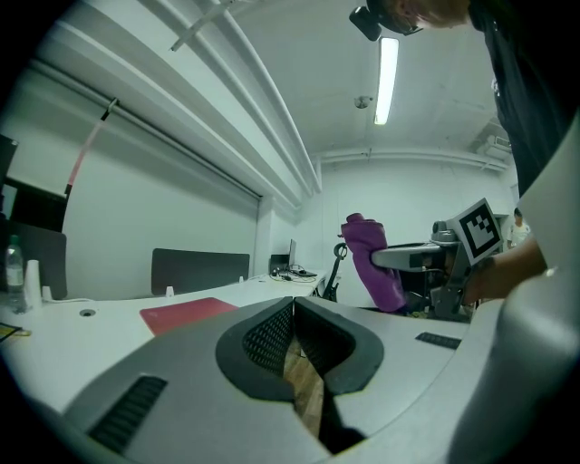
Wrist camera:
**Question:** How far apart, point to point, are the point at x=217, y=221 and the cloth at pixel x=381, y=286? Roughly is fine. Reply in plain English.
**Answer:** Just about 130 cm.

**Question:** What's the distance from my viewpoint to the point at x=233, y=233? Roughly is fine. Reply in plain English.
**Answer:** About 137 cm.

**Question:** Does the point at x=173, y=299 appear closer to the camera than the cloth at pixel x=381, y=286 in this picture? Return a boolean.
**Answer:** false

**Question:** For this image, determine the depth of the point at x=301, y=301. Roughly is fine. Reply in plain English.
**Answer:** Approximately 10 cm.

